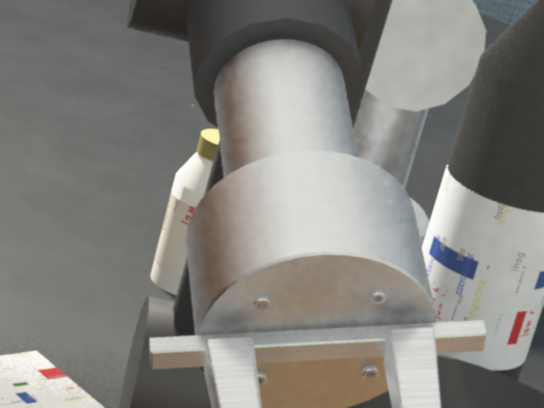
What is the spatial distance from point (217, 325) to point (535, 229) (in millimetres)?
779

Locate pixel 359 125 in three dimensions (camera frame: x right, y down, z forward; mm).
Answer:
(65, -59, 1608)

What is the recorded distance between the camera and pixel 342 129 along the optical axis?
26.76 inches

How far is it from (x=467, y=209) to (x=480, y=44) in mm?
225

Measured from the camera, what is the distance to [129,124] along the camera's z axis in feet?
5.916

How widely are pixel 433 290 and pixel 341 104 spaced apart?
2.411 ft

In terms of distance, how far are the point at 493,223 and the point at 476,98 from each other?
81mm

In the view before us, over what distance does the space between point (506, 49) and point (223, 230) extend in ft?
2.496

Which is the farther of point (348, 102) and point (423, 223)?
point (423, 223)

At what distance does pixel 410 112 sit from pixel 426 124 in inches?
15.67

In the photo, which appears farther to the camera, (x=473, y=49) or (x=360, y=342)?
(x=473, y=49)

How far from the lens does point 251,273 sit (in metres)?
0.615

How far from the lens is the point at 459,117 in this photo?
205.1 cm

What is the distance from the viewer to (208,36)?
709 mm

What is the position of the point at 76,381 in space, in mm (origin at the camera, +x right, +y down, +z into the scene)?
(-122, 111, 1346)

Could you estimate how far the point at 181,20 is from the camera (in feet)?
2.446

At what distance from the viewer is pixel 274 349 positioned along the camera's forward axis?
24.81 inches

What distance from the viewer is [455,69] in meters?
1.582

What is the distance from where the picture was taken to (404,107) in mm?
1586

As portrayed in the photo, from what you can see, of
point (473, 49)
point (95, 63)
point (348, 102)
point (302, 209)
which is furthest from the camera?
point (95, 63)

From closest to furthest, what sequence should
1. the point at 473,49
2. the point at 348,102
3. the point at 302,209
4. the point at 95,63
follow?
the point at 302,209
the point at 348,102
the point at 473,49
the point at 95,63

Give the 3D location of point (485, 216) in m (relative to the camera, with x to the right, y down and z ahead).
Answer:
(0.137, 0.008, 1.384)
